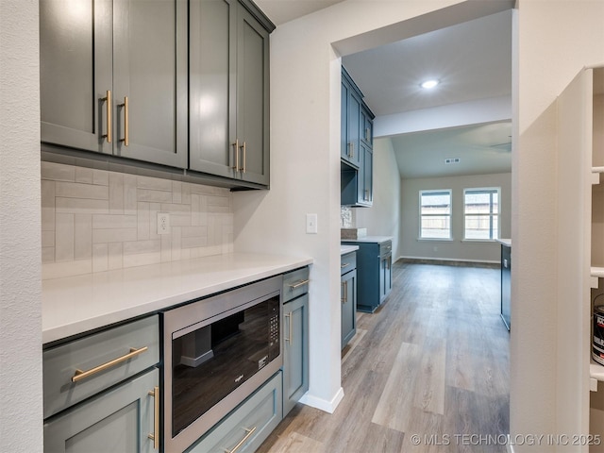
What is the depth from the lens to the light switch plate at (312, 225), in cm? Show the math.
Opposite edges: (311, 213), (311, 234)
Real size across the line of sight ≈ 12.9 cm
Size in pixels = 234 − 213 = 21 px
Focal length ≈ 290 px
Distance = focal length × real size ÷ size in pixels = 290 × 12.9 ÷ 21 = 178.1 cm
